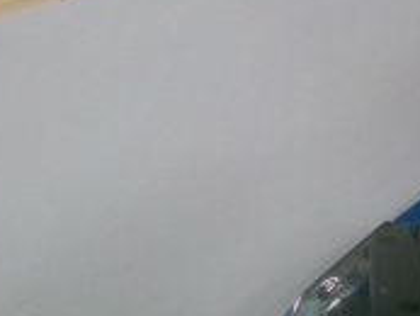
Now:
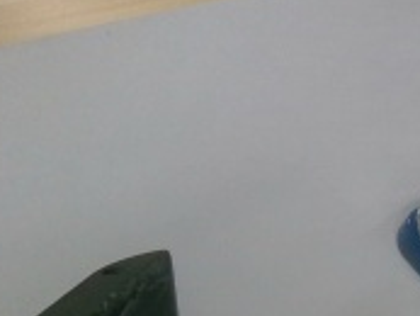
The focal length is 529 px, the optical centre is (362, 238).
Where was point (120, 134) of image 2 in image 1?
out of view
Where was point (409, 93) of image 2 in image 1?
[265, 114]
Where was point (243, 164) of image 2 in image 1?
[4, 285]
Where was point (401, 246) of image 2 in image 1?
out of view
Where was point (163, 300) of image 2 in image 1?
on the gripper
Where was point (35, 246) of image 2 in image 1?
out of view
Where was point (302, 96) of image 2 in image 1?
[103, 149]
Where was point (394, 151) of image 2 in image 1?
[252, 209]
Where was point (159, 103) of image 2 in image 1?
out of view
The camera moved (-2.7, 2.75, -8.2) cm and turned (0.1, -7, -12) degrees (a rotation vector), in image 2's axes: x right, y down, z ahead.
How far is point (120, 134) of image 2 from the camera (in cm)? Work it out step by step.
In image 1: out of view, so can't triangulate
Depth by eye ≈ 23.6 cm
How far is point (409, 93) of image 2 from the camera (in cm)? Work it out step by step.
In image 1: (265, 114)
Lens distortion: small
Corrected for the turn = (265, 114) rotated by (-0.1, 7, 12) degrees = (358, 106)
Shift in x = 358 − 409 = -51 px
Pixels from centre = 358 − 362 = -4 px
Depth = (focal length × move right − pixels from centre × move ahead) / shift = (529 × (-2.7) − (-4) × (-8.2)) / (-51) = (-1428.3 − 32.8) / (-51) = -1461.1 / (-51) = 28.6 cm
